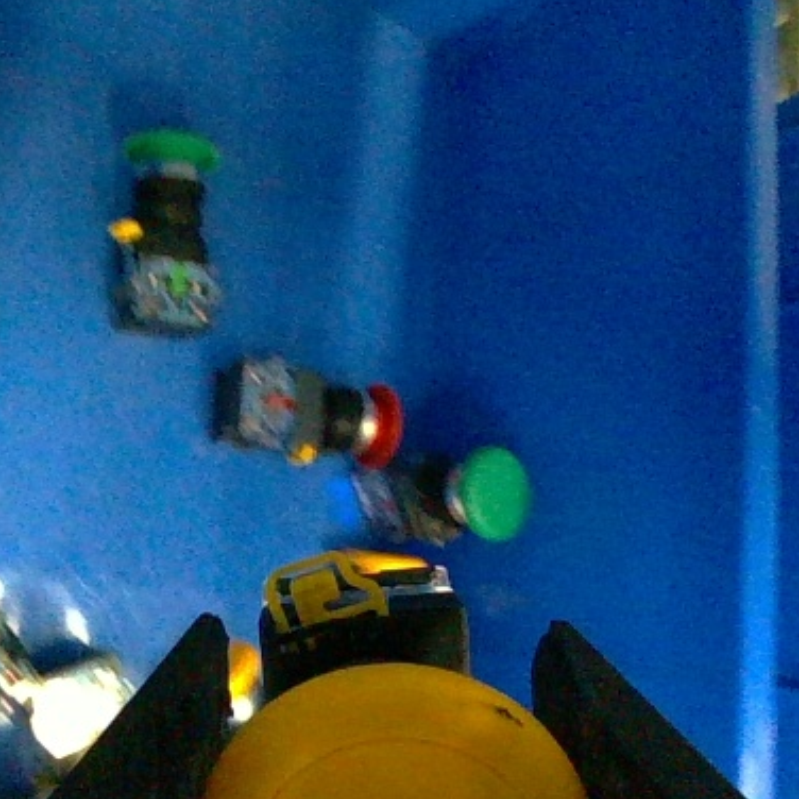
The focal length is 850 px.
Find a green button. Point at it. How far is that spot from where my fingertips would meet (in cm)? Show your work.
Where the fingertips would meet: pixel (375, 639), depth: about 10.2 cm
Green button: pixel (494, 489), depth: about 34.1 cm
Forward = object depth - fingertip depth = 34.1 - 10.2 = 23.9 cm
Right of the fingertips: about 6.8 cm
Down from the fingertips: about -1.0 cm
Straight-line distance = sqrt(forward^2 + right^2 + down^2) = sqrt(23.9^2 + 6.8^2 + (-1.0)^2) = 24.9 cm
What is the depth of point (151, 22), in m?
0.348
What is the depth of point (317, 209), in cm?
39.1
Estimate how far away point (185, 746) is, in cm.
7.9
